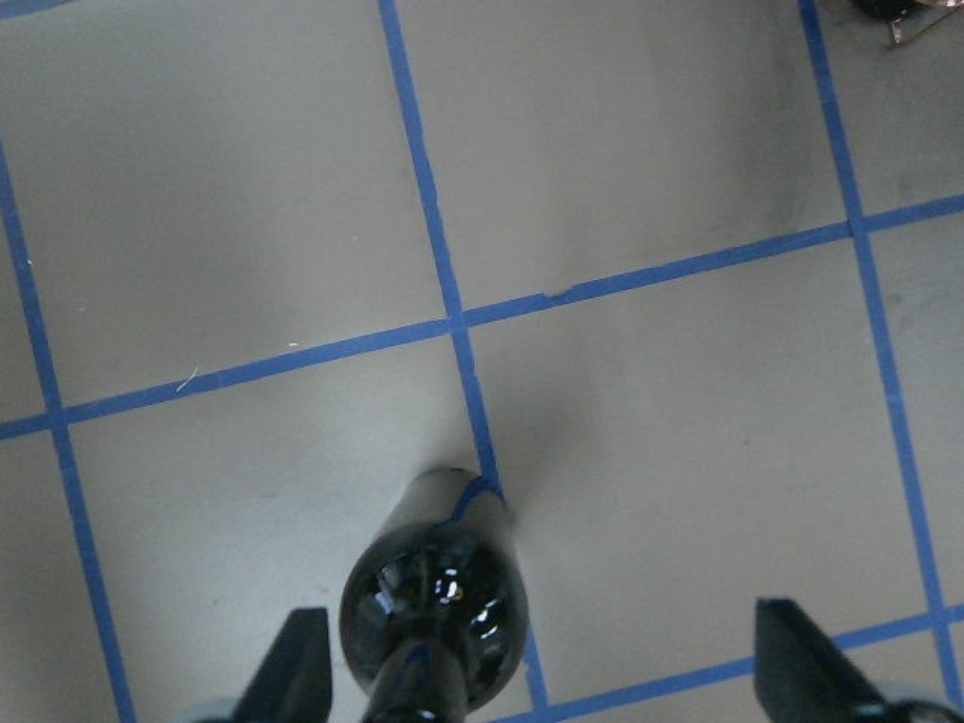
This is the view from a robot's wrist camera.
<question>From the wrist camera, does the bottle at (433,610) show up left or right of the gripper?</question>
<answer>left</answer>
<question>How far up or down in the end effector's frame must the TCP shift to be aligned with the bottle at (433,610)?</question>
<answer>down 3.4 cm</answer>
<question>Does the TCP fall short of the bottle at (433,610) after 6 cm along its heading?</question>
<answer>yep</answer>
